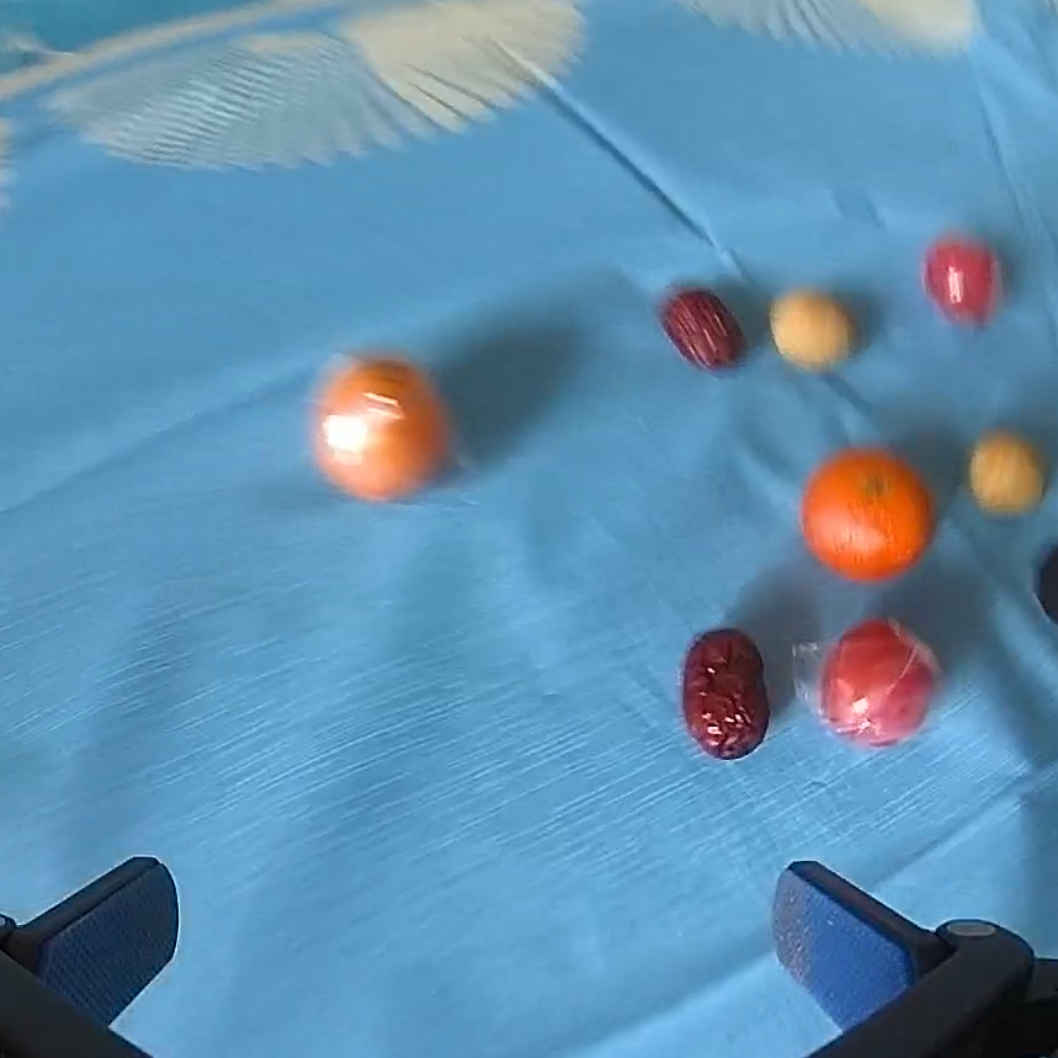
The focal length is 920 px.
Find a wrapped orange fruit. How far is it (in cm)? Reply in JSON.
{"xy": [381, 425], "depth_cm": 23.5}
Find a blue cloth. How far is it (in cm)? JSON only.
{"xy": [137, 626], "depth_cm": 24.3}
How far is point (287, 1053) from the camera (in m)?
0.19
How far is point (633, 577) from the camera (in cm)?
24.5
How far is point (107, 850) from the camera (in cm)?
21.3
